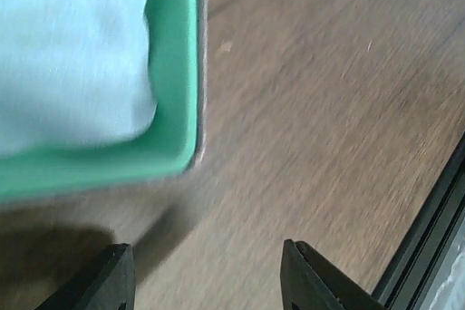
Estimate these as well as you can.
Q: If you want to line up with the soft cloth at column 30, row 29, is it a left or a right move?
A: left
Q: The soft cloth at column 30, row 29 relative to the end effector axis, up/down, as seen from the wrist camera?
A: 6.1 cm up
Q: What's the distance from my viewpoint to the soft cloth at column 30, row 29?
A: roughly 7.0 cm
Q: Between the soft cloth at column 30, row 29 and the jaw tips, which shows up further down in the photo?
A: the jaw tips
